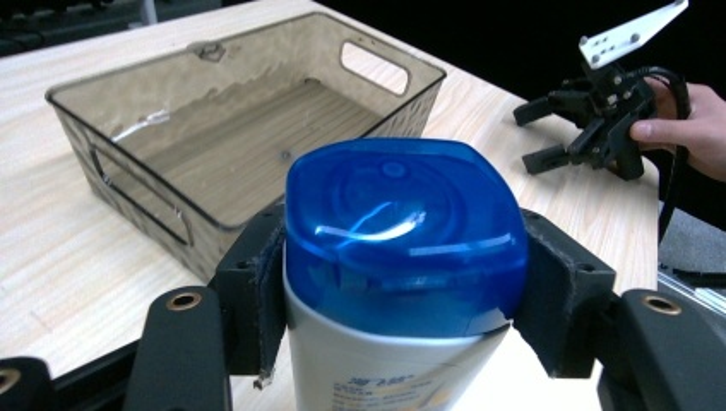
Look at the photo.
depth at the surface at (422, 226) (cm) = 7
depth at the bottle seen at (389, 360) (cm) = 7
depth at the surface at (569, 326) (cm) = 7
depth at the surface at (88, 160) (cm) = 23
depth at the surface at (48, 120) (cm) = 30
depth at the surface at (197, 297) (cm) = 7
